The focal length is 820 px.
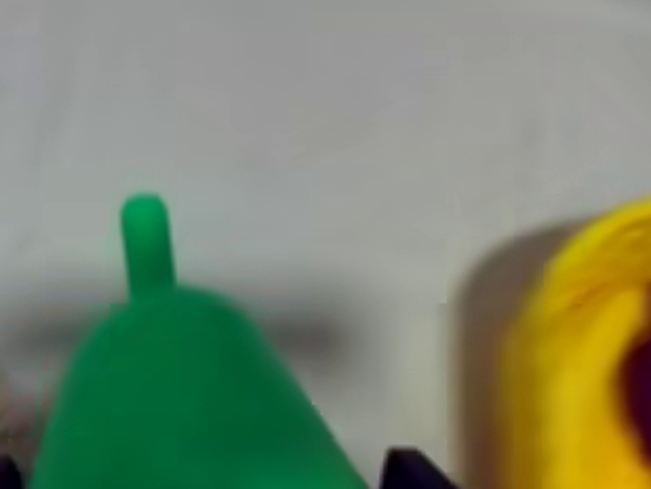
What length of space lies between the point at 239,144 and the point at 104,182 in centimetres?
6.7

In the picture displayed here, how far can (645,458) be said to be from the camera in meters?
0.362

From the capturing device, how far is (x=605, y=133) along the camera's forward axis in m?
0.428

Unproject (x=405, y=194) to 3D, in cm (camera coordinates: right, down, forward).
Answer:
(3.9, -2.4, 39.9)

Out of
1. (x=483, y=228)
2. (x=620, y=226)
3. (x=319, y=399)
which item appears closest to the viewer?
(x=620, y=226)

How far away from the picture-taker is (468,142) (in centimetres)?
41.3

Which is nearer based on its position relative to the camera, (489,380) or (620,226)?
(620,226)

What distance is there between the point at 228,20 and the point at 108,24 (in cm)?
6.2

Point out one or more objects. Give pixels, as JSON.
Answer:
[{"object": "pear", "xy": [188, 407]}]

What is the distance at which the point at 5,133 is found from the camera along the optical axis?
0.378 meters

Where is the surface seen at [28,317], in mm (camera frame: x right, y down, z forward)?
(-135, 32, 355)

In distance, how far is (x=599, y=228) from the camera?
301 mm

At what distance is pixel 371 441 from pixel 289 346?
0.057 meters

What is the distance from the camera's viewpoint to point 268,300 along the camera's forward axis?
37.4 cm

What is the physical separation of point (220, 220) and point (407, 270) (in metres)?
0.091

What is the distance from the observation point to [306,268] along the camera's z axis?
381 millimetres

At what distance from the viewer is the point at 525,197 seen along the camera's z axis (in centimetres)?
40.9

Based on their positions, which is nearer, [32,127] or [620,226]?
[620,226]
